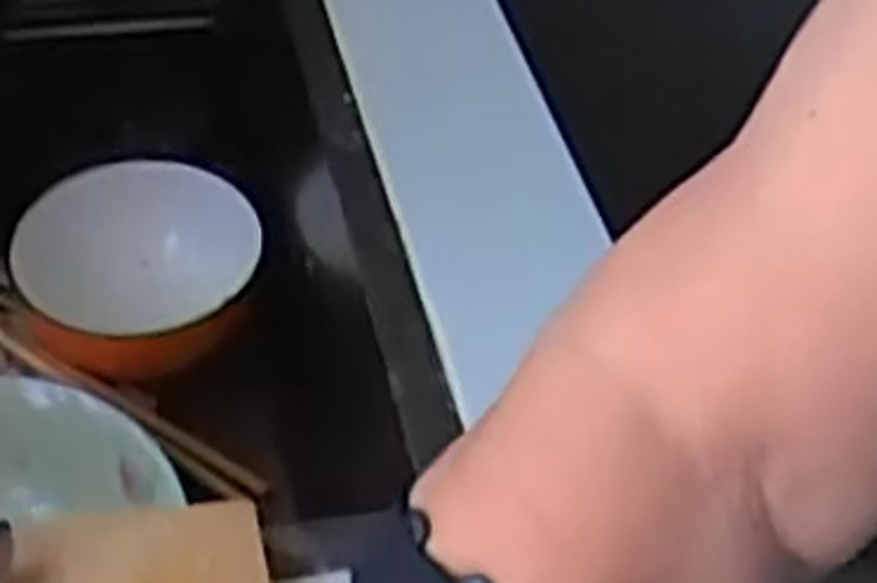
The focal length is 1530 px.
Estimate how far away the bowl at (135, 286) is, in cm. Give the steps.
Edge pixels: (7, 262), (261, 262)
Actual size ≈ 14.2 cm
Size in pixels = 261 - 7 = 254 px
Depth = focal length × actual size / size in pixels = 1530 × 14.2 / 254 = 85.5 cm
